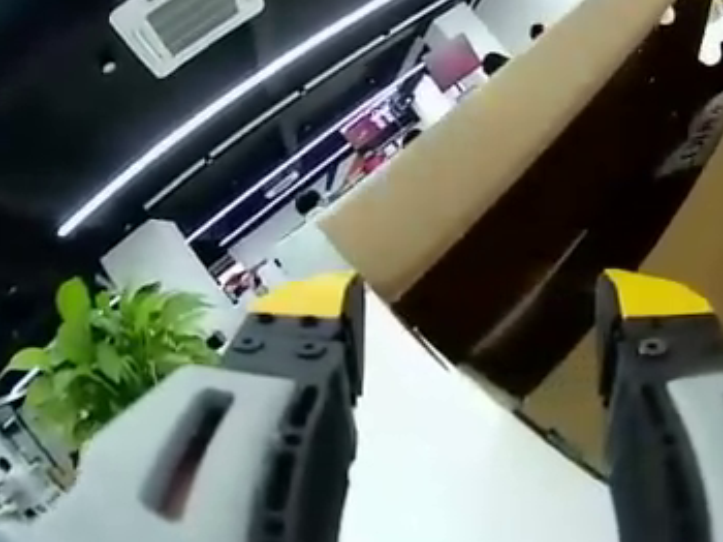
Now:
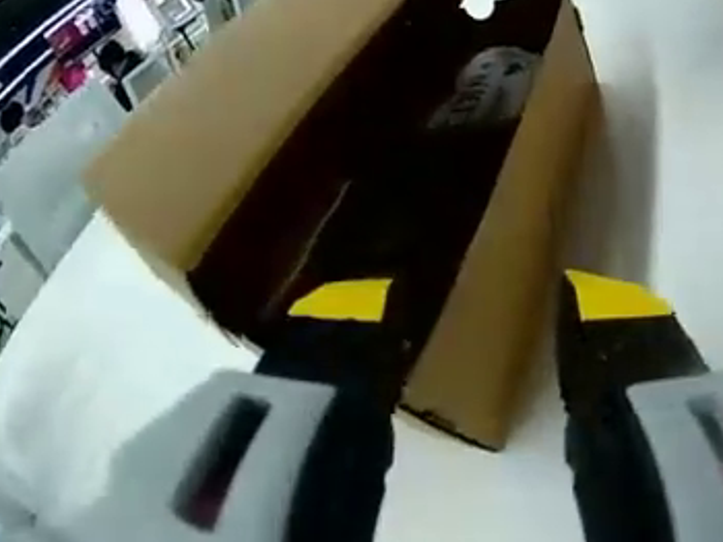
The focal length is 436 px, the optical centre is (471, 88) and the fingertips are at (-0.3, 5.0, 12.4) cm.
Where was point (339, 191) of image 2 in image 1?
[573, 240]
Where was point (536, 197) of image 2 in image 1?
out of view
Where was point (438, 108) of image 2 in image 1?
[670, 155]
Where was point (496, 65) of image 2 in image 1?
out of view
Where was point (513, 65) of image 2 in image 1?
out of view
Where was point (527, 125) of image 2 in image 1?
out of view
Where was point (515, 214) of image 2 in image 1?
[705, 243]
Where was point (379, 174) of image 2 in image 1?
[611, 222]
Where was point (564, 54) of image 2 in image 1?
out of view
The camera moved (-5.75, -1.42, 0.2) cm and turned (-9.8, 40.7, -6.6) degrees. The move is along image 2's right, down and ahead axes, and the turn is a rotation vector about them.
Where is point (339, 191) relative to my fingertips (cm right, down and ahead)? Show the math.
Match in image 1: (573, 240)
Lens distortion: too large to triangulate
Depth by eye ~ 26.8 cm
Right of the camera ~ -8.6 cm
Down from the camera ~ 6.6 cm
Offset = (right, down, depth) - fingertips = (-8.6, 6.6, 26.8) - (-0.3, 5.0, 12.4) = (-8.3, 1.6, 14.4) cm
Is that point where the fingertips would close? no
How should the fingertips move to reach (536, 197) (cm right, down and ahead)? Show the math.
Match in image 1: out of view, so can't triangulate
Depth by eye ~ 21.2 cm
Right of the camera = (x - centre x) * depth / focal length = (536 - 471) * 21.2 / 436 = 3.2 cm
Down from the camera = (y - centre y) * depth / focal length = (197 - 88) * 21.2 / 436 = 5.3 cm
Offset = (right, down, depth) - fingertips = (3.2, 5.3, 21.2) - (-0.3, 5.0, 12.4) = (3.5, 0.3, 8.8) cm
Is that point where the fingertips would close? no
